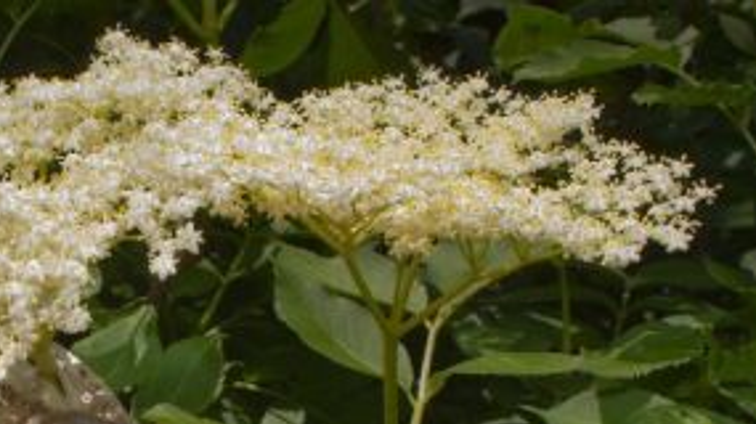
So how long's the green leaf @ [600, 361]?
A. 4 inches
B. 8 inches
A

